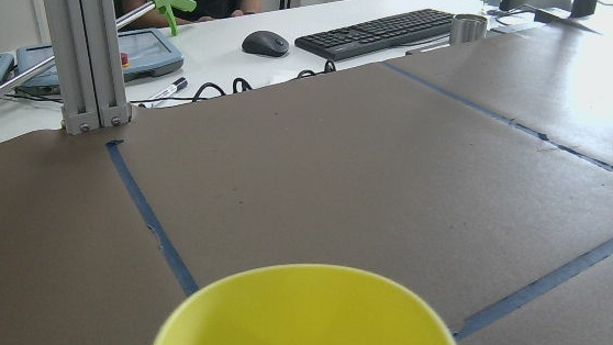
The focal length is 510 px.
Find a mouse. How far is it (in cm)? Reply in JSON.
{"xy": [263, 43], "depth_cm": 107.8}
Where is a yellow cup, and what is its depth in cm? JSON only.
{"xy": [299, 326], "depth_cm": 15.3}
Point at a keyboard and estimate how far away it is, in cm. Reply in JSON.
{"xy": [397, 30], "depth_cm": 114.9}
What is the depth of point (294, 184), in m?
0.459
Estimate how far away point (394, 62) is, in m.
0.743
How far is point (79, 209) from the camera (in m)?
0.429
